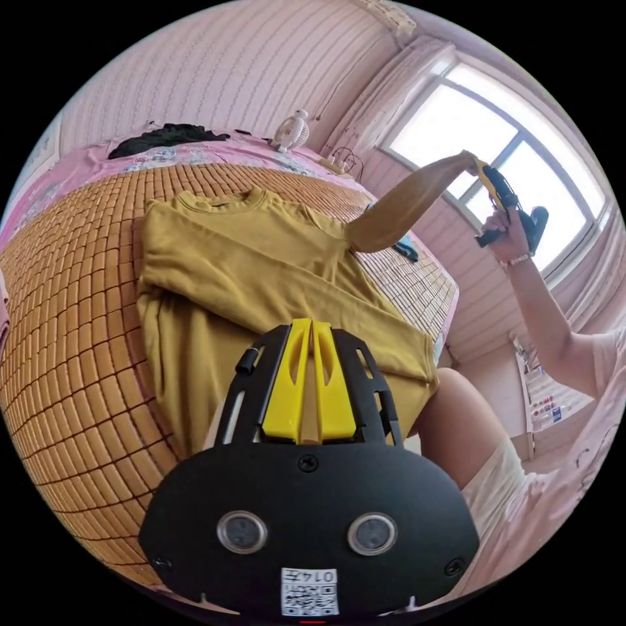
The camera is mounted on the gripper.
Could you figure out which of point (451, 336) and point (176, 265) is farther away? Point (451, 336).
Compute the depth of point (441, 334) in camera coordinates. 54.2 cm.
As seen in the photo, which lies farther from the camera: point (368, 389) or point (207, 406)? Point (207, 406).
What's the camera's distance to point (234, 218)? 31.7 cm.
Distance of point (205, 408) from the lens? 16.9 cm.
